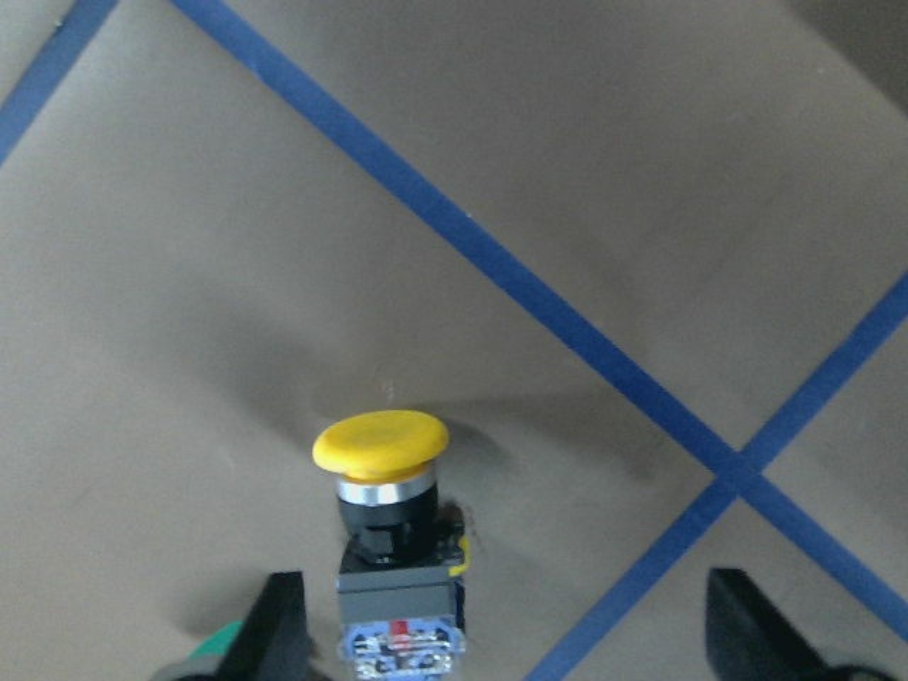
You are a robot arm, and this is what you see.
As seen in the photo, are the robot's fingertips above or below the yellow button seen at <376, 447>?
below

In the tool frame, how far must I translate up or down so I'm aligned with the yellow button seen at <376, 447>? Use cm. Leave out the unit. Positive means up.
2.3

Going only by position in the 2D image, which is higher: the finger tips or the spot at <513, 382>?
the spot at <513, 382>

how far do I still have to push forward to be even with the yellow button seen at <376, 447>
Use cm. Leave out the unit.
3.5

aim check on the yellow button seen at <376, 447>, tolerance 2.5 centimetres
no

